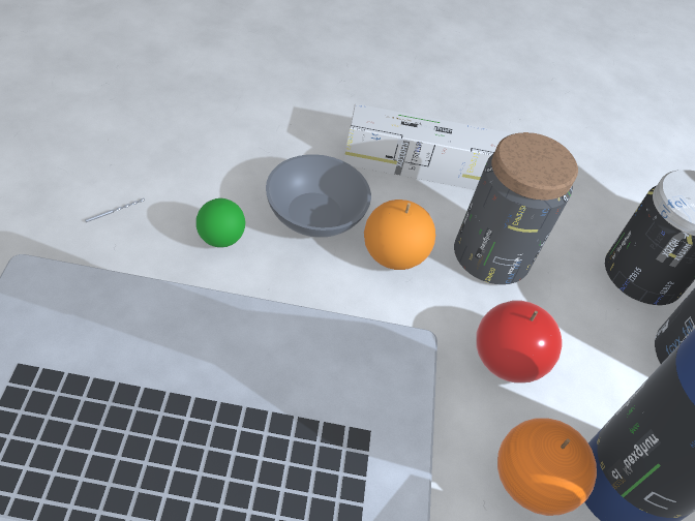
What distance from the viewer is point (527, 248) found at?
60.5 cm

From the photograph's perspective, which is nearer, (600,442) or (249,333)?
(600,442)

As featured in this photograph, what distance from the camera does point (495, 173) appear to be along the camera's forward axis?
1.878 feet

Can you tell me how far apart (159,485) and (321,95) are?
0.463 m

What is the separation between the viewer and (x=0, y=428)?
0.480m

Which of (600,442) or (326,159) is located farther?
(326,159)

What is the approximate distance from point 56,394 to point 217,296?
14.4 centimetres

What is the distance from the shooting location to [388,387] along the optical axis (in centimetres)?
55.0

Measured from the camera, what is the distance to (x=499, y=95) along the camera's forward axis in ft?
2.718

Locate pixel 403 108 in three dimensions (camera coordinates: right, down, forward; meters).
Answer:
(0.061, -0.166, 0.790)

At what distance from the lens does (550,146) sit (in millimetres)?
585

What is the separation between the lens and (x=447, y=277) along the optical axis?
64.4cm

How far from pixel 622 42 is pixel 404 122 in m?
0.404

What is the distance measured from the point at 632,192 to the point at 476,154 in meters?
0.184

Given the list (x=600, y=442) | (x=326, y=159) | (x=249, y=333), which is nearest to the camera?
(x=600, y=442)

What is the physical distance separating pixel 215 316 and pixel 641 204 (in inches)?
14.52

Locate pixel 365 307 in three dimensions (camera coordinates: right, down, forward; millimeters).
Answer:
(15, 40, 610)

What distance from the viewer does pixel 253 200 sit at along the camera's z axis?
2.197 ft

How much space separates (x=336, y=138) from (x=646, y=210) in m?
0.302

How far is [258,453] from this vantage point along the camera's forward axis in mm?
499

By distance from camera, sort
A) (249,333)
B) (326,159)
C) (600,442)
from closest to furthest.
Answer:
(600,442) < (249,333) < (326,159)

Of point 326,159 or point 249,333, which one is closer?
point 249,333

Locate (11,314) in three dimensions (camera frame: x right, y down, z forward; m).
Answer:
(-0.258, 0.042, 0.539)
